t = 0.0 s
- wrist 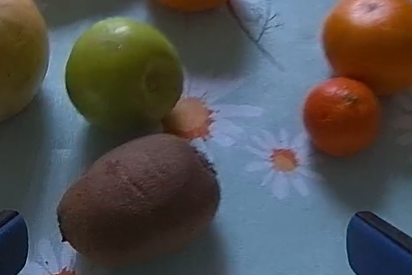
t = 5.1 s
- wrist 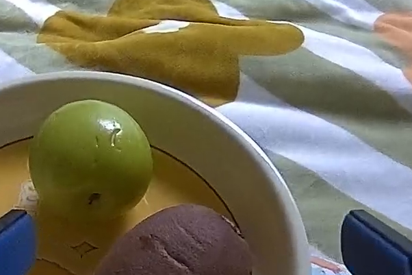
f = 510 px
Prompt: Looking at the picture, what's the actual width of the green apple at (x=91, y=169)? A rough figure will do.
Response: To fit around the green apple at (x=91, y=169), the fingers should spread 54mm.

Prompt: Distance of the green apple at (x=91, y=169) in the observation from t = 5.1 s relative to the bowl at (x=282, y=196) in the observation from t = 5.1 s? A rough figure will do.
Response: The distance of the bowl at (x=282, y=196) in the observation from t = 5.1 s from the green apple at (x=91, y=169) in the observation from t = 5.1 s is about 82mm.

